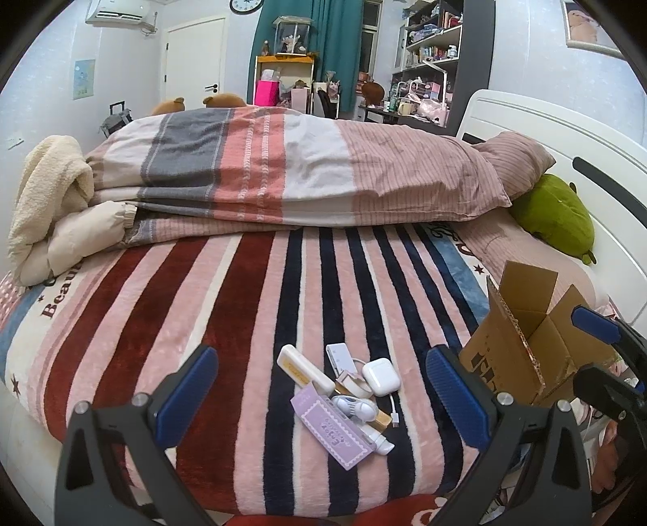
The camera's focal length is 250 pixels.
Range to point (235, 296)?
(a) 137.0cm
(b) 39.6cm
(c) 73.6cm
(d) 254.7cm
b

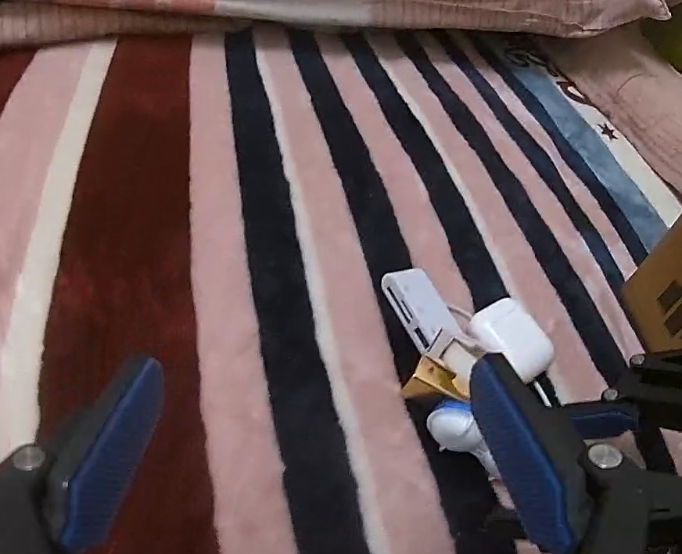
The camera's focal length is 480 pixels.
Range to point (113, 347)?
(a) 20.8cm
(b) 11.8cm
a

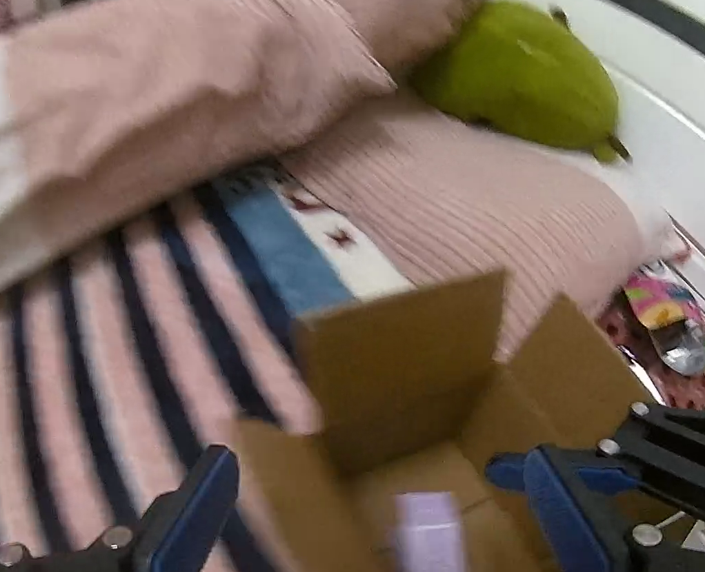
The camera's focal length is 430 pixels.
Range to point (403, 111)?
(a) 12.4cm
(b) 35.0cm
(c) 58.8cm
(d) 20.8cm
c

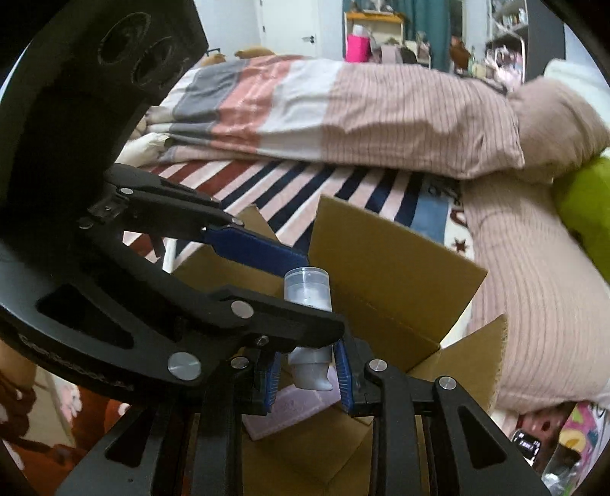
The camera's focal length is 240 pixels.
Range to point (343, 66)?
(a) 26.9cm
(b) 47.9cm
b

